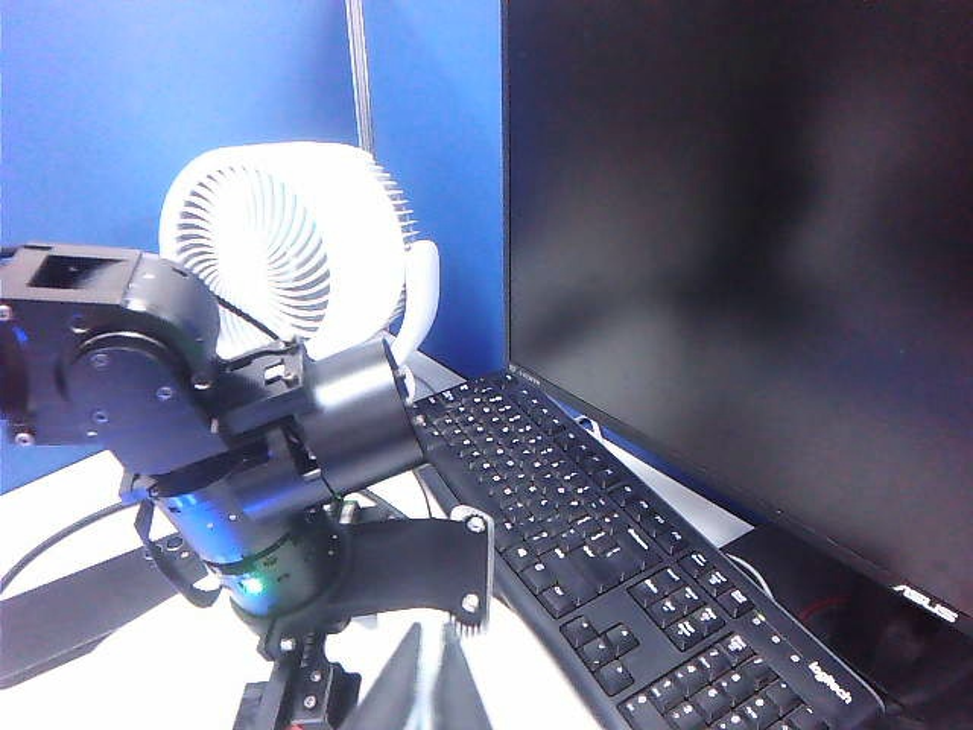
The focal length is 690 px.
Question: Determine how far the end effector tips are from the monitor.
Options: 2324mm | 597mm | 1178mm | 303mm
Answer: 303mm

